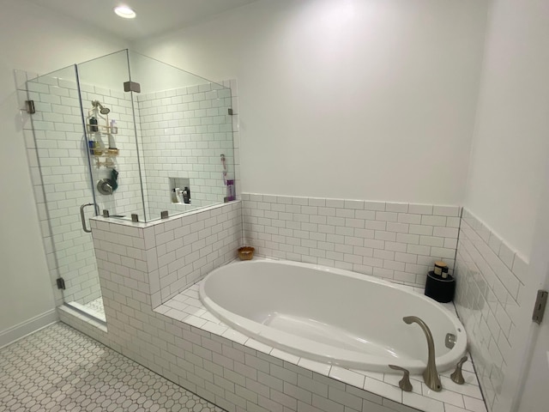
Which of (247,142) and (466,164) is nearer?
(466,164)

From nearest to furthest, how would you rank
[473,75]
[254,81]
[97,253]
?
[473,75], [97,253], [254,81]

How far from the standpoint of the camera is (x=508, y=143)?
1.06m

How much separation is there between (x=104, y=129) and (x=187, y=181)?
0.79 m

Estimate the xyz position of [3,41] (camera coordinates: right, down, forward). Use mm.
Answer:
(-2005, -1217, 1816)

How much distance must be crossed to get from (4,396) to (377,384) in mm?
2287

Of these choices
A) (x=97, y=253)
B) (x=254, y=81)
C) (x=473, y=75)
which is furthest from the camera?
(x=254, y=81)

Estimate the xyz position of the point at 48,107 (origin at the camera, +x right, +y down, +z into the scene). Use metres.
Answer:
(-1.91, -0.83, 2.07)

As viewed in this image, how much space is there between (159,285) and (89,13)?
7.85 ft

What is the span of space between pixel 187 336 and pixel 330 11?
2.43 metres

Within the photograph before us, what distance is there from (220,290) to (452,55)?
2.32 meters

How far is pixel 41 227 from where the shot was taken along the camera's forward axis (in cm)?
214

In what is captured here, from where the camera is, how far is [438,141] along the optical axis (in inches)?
64.8

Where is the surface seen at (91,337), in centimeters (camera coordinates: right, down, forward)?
(-157, 113, 210)

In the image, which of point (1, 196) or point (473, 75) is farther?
point (1, 196)

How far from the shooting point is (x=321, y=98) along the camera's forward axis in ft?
6.31

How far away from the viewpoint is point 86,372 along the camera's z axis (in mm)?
1747

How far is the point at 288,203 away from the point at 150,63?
1638 millimetres

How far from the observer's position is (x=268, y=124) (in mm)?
2166

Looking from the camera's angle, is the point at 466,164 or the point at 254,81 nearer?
the point at 466,164

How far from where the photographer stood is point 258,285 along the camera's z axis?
7.34ft

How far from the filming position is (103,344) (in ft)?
6.62

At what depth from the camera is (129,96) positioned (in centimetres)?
179
